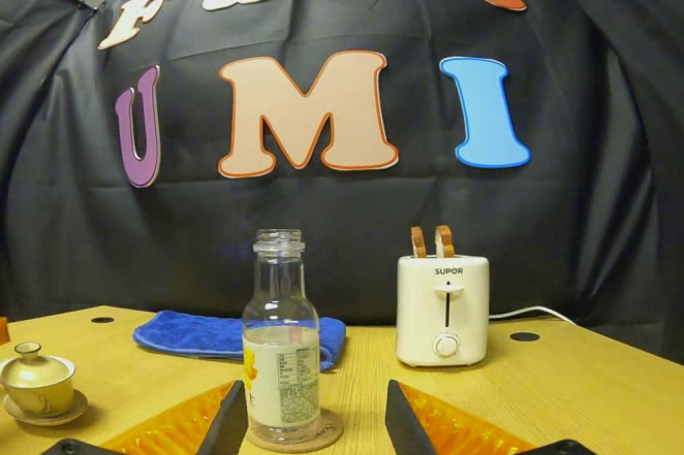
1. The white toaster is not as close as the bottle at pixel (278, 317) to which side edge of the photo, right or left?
left
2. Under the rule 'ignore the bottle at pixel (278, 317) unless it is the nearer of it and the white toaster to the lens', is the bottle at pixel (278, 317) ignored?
no
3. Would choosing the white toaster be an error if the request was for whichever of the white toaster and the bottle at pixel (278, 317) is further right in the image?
no
